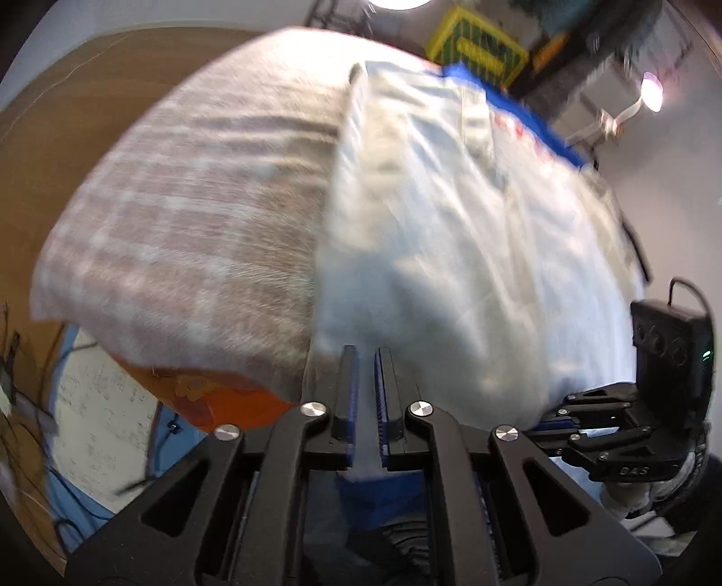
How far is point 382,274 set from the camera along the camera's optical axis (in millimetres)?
153

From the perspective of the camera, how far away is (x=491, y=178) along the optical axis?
265mm

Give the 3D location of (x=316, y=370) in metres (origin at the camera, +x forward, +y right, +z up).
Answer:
(0.134, -0.022, -0.041)

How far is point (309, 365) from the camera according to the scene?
13.5cm

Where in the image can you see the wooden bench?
(59, 112)

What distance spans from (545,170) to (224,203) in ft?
1.623

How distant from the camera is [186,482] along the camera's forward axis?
0.048 meters

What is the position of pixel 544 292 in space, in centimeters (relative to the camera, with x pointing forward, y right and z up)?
(21.5, 16.7, -0.4)

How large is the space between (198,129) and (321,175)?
0.417ft

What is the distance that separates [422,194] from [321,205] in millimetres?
74

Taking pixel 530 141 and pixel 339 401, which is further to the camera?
pixel 530 141

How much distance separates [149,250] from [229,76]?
26.0 centimetres

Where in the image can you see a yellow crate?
(478,45)

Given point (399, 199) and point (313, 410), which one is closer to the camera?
point (313, 410)

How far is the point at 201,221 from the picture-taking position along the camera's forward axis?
0.157 meters

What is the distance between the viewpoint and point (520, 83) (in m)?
0.828

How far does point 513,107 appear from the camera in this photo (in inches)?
19.28

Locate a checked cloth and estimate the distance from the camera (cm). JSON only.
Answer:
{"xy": [189, 216], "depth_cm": 15.6}

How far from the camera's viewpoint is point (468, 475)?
5.2 cm

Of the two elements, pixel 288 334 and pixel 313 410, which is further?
pixel 288 334
